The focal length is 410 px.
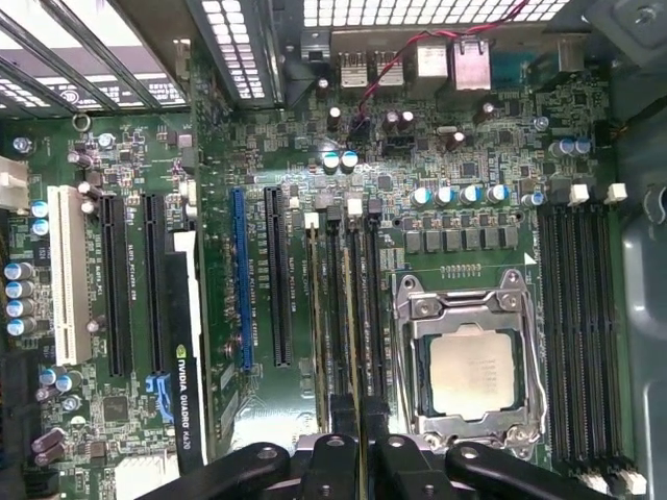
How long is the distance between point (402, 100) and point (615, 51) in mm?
115

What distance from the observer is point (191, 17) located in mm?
132

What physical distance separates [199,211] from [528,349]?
181 mm

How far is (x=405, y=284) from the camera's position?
8.58 inches

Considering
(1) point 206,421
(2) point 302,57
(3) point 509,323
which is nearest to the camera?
(1) point 206,421

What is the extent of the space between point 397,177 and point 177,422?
0.153m

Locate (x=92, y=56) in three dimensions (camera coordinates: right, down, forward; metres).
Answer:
(-0.093, -0.077, 0.157)

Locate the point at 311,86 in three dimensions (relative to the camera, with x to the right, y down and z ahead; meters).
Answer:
(-0.012, -0.088, 0.216)

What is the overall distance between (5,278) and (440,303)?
218 mm

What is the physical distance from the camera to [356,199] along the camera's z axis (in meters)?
0.212

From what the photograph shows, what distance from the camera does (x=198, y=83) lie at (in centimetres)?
14.7

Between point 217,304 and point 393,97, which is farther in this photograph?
point 393,97

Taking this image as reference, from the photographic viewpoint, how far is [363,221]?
0.704 feet

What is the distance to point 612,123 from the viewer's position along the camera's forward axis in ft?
0.729

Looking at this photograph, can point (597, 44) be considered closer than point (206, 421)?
No

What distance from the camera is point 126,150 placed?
21.1 cm

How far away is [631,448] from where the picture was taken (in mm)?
221

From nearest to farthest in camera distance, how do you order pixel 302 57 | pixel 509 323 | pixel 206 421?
1. pixel 206 421
2. pixel 302 57
3. pixel 509 323

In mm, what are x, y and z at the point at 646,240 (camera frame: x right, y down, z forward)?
(165, -8, 214)

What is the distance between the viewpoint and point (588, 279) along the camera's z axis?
0.717 feet

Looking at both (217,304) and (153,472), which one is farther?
(153,472)

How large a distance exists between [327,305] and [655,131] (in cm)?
18.3

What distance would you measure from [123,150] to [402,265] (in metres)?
0.156
